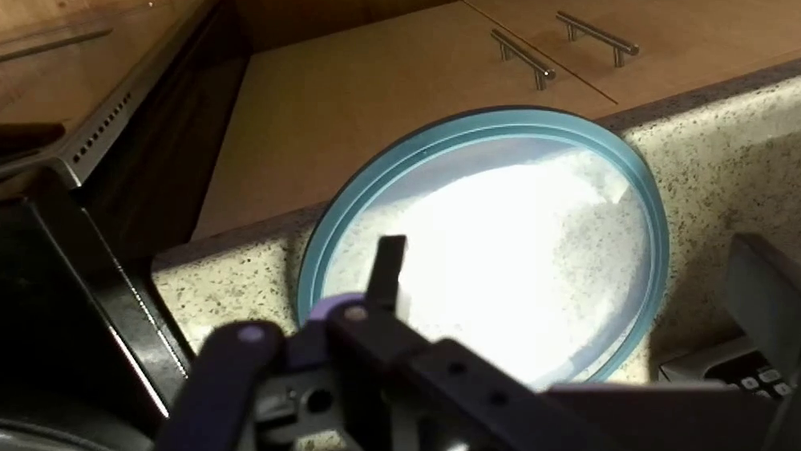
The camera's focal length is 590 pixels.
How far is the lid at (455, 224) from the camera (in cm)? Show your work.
Real span ≈ 25.2 cm
Edges: (340, 192), (664, 282)
Span in pixels = √((664 - 340)² + (282 - 192)²) = 336 px
Depth = focal length × real span / span in pixels = 590 × 25.2 / 336 = 44.2 cm
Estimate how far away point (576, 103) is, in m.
0.57
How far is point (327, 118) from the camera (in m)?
0.72
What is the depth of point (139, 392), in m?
0.37
